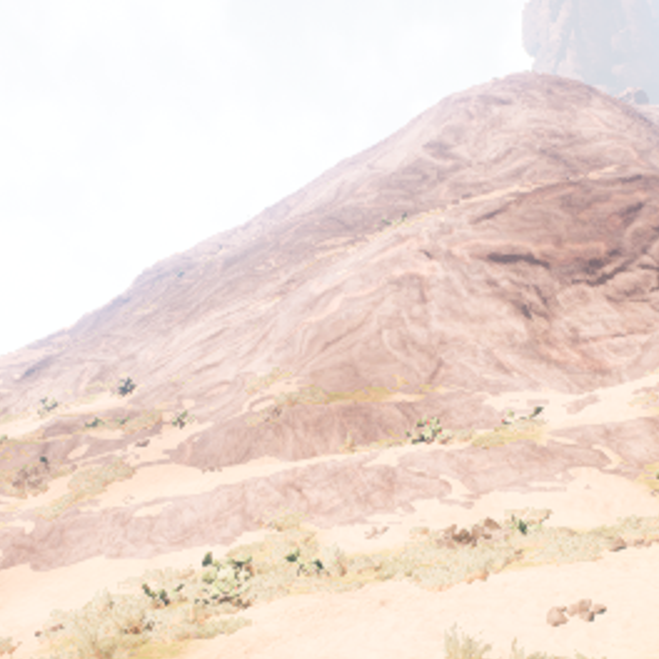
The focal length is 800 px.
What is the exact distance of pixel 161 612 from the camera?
30.9ft

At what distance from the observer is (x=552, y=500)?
13579 mm

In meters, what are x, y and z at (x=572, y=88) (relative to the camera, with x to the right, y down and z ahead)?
(13.80, -13.20, 47.47)

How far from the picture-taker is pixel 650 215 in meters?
25.7

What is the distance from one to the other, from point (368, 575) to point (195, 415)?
12.9 m

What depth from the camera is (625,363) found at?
22.4 meters

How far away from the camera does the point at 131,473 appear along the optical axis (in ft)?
62.5

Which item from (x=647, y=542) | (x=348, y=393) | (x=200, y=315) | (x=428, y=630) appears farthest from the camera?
(x=200, y=315)

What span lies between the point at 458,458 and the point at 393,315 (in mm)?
8864

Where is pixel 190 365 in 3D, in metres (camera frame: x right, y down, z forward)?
(-4.63, 1.36, 27.07)

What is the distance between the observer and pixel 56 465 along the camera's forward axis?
2040 centimetres

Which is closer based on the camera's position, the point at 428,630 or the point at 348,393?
the point at 428,630

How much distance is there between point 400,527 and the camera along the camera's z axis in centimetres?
1362

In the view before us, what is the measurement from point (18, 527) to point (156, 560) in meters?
4.66

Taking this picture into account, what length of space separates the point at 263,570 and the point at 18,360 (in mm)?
29478

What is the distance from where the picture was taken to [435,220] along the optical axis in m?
28.2

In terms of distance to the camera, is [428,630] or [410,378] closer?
[428,630]

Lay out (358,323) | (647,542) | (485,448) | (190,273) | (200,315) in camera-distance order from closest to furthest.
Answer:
(647,542) → (485,448) → (358,323) → (200,315) → (190,273)

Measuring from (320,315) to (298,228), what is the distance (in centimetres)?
1606

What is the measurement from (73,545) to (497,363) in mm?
11838

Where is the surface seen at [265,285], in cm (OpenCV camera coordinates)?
(-256, -157, 3334)

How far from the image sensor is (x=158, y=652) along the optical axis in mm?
7628

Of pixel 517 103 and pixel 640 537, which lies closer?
pixel 640 537
